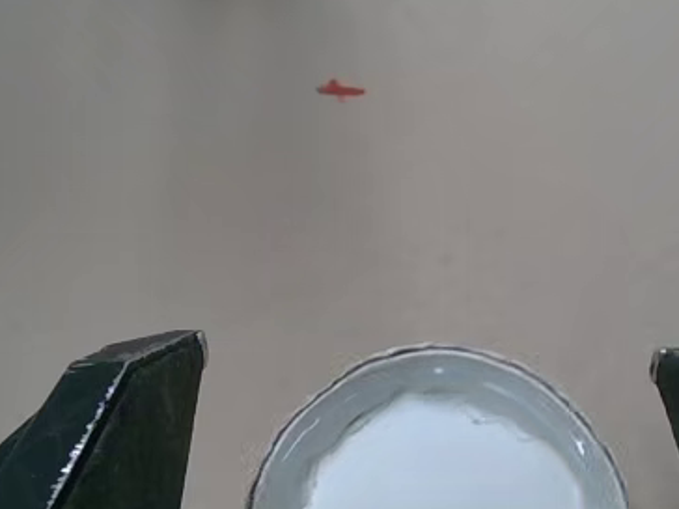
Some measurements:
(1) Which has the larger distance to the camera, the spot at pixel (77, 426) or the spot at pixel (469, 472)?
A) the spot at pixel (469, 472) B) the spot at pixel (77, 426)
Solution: A
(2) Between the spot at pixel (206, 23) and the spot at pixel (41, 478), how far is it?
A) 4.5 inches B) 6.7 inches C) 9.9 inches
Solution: C
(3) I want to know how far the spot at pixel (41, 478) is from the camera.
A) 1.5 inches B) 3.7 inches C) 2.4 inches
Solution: C
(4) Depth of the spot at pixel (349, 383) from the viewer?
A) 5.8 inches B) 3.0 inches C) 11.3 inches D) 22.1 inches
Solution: A
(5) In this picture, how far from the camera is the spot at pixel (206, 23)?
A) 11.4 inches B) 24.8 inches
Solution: A
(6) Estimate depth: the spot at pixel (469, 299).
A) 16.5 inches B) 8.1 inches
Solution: B
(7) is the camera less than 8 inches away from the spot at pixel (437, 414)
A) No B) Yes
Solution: B
